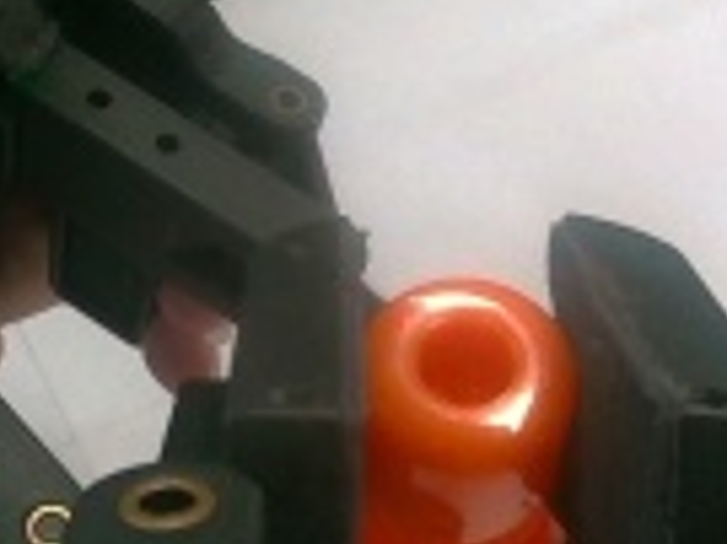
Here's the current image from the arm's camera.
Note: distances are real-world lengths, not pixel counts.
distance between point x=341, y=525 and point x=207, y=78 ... 92 millimetres
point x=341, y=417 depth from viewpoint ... 66 millimetres
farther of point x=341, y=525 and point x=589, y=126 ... Point x=589, y=126
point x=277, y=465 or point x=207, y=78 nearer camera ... Point x=277, y=465
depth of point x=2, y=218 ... 169 millimetres
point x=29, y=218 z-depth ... 169 millimetres
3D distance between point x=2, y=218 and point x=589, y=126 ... 256 millimetres
